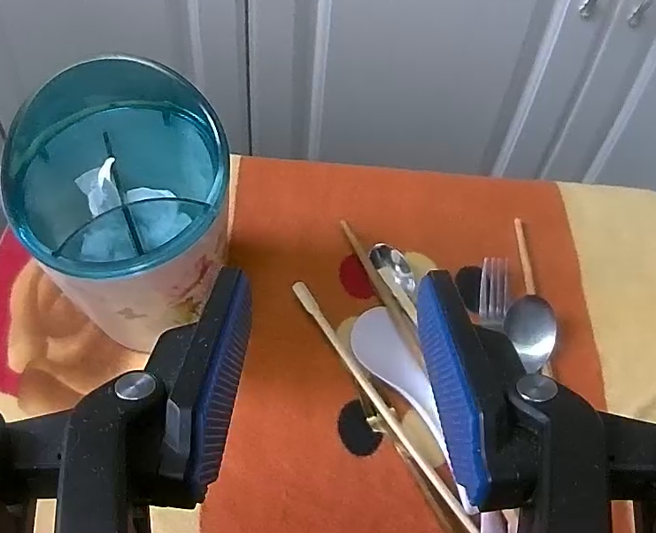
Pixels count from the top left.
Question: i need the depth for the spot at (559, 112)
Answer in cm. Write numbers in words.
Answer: Seventy centimetres.

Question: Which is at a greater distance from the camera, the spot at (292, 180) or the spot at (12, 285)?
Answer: The spot at (292, 180).

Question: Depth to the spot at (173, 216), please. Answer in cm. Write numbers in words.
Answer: Twenty-nine centimetres.

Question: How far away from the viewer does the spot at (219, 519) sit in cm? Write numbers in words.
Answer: Twenty-eight centimetres.

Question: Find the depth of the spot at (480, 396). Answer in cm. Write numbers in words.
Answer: Eight centimetres.

